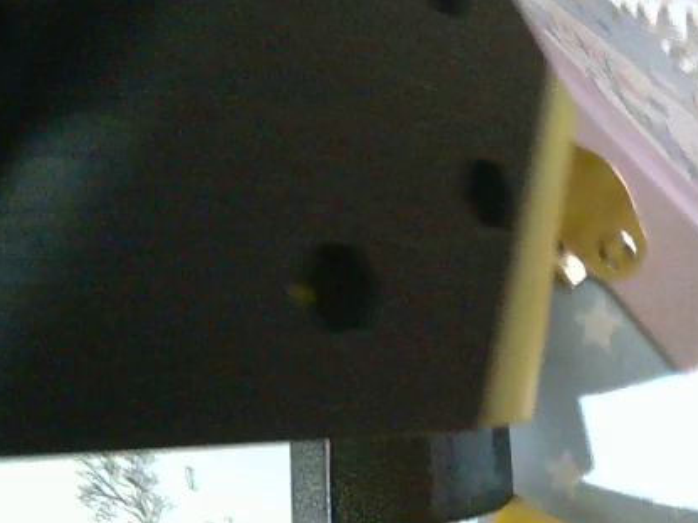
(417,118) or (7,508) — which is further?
(7,508)

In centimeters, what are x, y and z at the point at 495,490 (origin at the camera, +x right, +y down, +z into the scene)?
(1.9, 2.9, 8.1)

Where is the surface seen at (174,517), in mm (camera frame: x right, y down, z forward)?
(-39, 58, 151)

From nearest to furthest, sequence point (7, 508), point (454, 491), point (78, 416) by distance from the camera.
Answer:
point (78, 416) < point (454, 491) < point (7, 508)

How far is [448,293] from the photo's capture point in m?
0.04

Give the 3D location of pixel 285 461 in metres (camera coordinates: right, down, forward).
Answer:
(-0.016, 0.050, 0.164)

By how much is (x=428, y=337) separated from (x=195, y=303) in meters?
0.02

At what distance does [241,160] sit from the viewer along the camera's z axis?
0.122ft

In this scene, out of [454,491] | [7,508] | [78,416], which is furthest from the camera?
[7,508]

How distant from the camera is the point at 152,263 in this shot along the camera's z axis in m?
0.03

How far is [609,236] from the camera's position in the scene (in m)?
0.09

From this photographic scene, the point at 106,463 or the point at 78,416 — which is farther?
the point at 106,463

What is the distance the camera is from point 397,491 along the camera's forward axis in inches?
2.80

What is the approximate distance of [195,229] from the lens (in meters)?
0.04

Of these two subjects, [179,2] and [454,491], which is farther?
[454,491]

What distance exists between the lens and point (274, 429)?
0.04m

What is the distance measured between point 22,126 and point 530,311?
0.04 m

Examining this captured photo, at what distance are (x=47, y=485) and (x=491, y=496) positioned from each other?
0.362ft

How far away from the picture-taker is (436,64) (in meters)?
0.05

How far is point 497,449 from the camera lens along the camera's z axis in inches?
3.23
